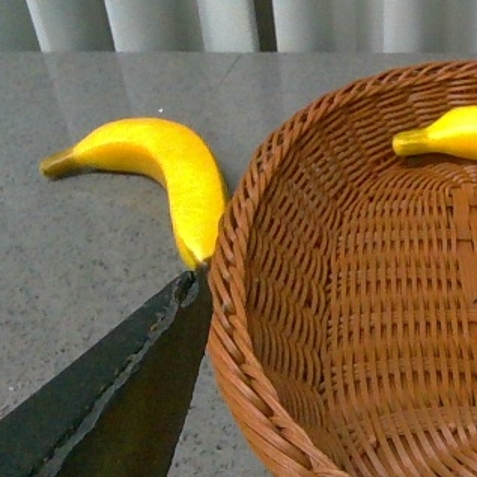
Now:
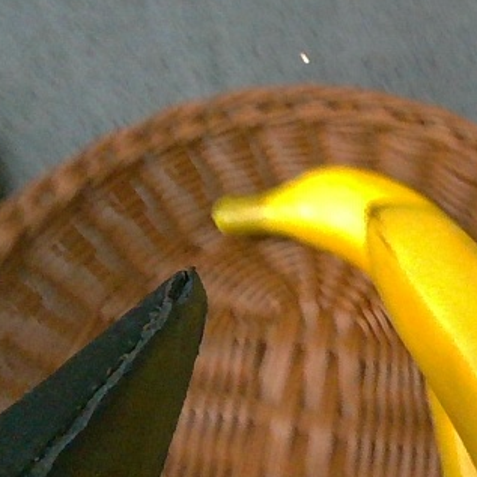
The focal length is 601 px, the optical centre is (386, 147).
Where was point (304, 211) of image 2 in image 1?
[456, 129]
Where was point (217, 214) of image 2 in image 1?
[395, 141]
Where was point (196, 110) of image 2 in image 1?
[376, 77]
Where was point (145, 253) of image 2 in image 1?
[352, 171]
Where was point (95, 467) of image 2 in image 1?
on the gripper
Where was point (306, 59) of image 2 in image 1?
hidden
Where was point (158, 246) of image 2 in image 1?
[358, 168]
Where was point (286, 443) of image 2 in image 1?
out of view
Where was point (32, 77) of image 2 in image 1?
[206, 124]
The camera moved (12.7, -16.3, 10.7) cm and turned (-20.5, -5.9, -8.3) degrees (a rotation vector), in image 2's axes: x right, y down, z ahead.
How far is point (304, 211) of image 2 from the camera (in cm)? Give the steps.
In image 1: (456, 129)
Lens distortion: small
Corrected for the turn = (456, 129) rotated by (20.5, 5.9, 8.3) degrees = (547, -84)
Disparity in y = -84 - 211 = -295 px
Pixels from centre = -84 - 147 = -231 px
Depth = (focal length * move down - pixels from centre * move ahead) / disparity = (601 * (-16.3) - (-231) * 10.7) / (-295) = (-9796.3 - (-2471.7)) / (-295) = -7324.6 / (-295) = 24.8 cm
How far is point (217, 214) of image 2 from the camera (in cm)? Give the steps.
In image 1: (395, 141)
Lens distortion: small
Corrected for the turn = (395, 141) rotated by (20.5, 5.9, 8.3) degrees = (478, -79)
Disparity in y = -79 - 214 = -293 px
Pixels from centre = -79 - 147 = -226 px
Depth = (focal length * move down - pixels from centre * move ahead) / disparity = (601 * (-16.3) - (-226) * 10.7) / (-293) = (-9796.3 - (-2418.2)) / (-293) = -7378.1 / (-293) = 25.2 cm
